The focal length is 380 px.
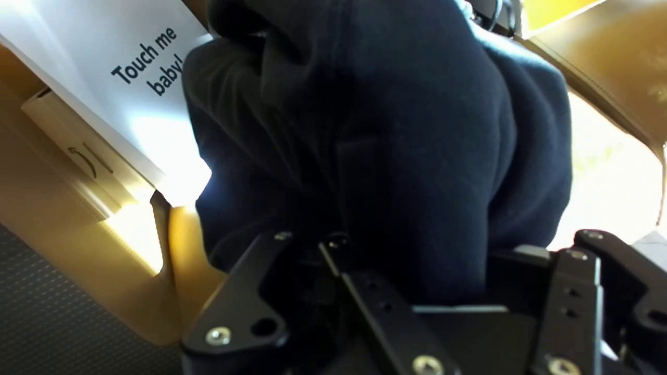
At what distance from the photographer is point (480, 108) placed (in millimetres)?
105

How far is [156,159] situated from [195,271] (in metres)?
0.154

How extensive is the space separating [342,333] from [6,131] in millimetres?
457

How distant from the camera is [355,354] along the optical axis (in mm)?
83

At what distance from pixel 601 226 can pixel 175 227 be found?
550 millimetres

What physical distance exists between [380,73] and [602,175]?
423 mm

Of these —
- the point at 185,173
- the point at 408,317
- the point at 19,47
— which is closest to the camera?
the point at 408,317

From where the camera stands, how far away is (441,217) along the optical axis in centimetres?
10.5

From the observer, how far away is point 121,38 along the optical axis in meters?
0.463

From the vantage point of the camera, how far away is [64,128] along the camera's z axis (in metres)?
0.429

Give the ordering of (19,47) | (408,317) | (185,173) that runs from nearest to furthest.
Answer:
(408,317) < (19,47) < (185,173)

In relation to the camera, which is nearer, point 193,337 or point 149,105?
point 193,337

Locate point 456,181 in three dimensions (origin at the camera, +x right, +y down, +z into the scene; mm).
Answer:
(33, -2, 105)

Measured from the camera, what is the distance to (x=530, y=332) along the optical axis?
0.271 ft

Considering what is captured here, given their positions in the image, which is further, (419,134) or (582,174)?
(582,174)

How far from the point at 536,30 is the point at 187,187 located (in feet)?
1.685

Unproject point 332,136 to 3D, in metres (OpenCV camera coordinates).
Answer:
(-0.001, -0.016, 0.115)

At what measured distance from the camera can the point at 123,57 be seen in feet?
1.514

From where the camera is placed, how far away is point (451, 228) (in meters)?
0.106

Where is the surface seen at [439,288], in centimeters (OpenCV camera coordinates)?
(2.9, 2.8, 10.9)

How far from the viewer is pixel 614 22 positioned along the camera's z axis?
509 millimetres
